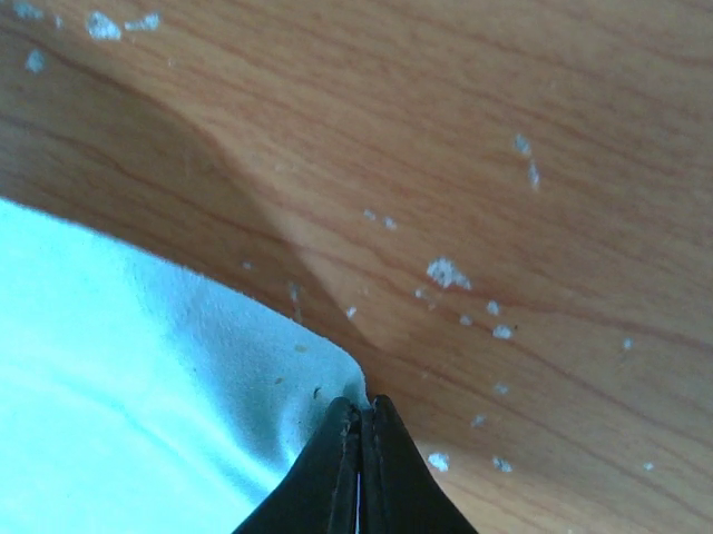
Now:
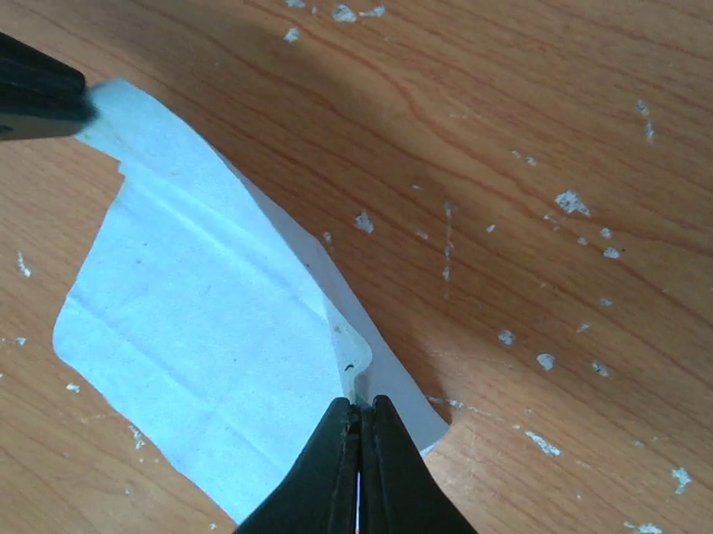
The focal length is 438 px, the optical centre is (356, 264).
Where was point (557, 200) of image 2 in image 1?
[429, 272]
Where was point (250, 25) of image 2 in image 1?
out of view
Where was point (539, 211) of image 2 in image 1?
[408, 287]
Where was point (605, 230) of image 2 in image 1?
[492, 305]
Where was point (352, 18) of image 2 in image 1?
[116, 33]
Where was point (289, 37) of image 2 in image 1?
[32, 64]
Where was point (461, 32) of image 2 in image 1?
[272, 49]
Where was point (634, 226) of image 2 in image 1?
[526, 297]
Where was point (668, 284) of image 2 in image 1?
[572, 363]
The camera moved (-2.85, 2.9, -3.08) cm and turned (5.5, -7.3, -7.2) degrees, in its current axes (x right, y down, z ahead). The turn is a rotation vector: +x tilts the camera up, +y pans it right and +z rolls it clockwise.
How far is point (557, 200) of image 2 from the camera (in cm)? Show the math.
Match in image 1: (429, 272)
Lens distortion: small
Corrected for the turn = (429, 272) rotated by (-5.5, 7.3, 7.2) degrees = (484, 328)
Disparity in y = 328 - 200 = 128 px
Pixels from centre = 328 - 264 = 64 px
Depth = (focal length * move down - pixels from centre * move ahead) / disparity = (438 * 2.9 - 64 * (-3.08)) / 128 = (1270.2 - (-197.12)) / 128 = 1467.32 / 128 = 11.5 cm
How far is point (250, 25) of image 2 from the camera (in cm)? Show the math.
Match in image 1: out of view, so can't triangulate
Depth ≈ 13.2 cm
